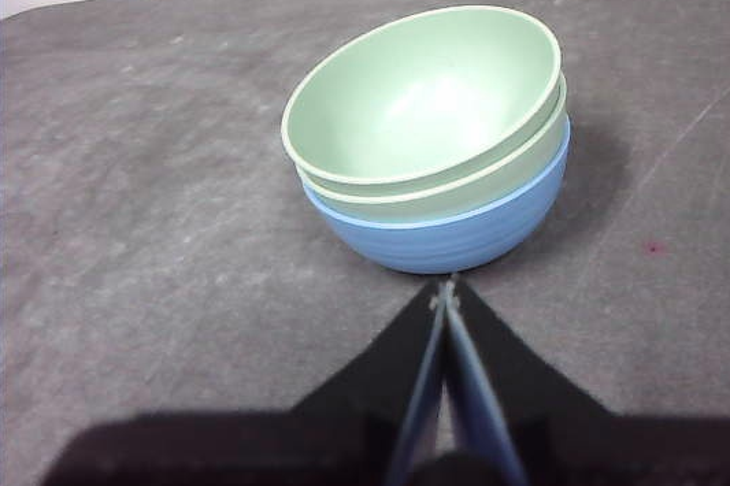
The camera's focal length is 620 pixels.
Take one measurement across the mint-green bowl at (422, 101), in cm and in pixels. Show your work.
Physical span ≈ 12.8 cm
Edge pixels: (285, 147), (559, 55)
Span in the image = √((559 − 285)² + (147 − 55)²) = 289 px
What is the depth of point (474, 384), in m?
0.093
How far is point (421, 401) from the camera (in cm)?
9.4
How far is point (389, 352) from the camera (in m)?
0.095
